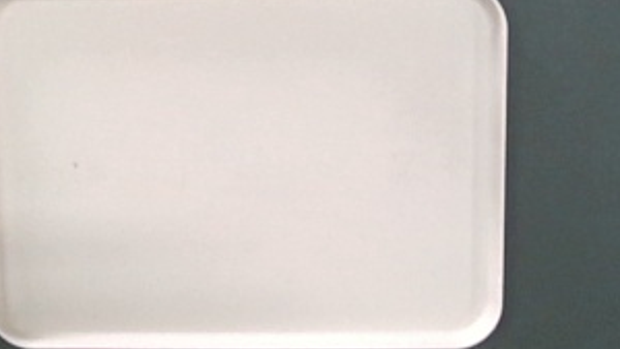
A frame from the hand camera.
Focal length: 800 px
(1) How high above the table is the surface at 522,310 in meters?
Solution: 0.000
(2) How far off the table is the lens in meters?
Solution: 0.564
